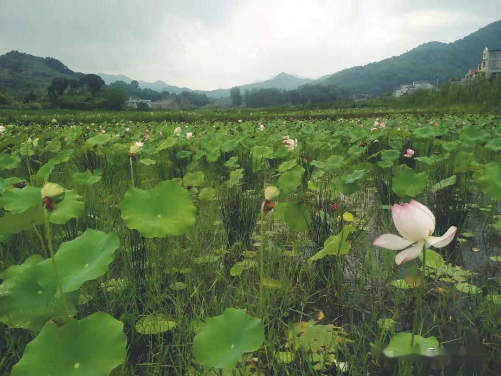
Question: Please tell me how long the pink lotus flower at (413, 231) is. I need it in millimeters.
Answer: around 220 mm

Question: Estimate depth: the pink lotus flower at (413, 231). I need it in millimeters.
Answer: 1021 mm, roughly.

Question: How long do you think the white lotus petal at (392, 242) is, in millimeters?
Answer: close to 106 mm

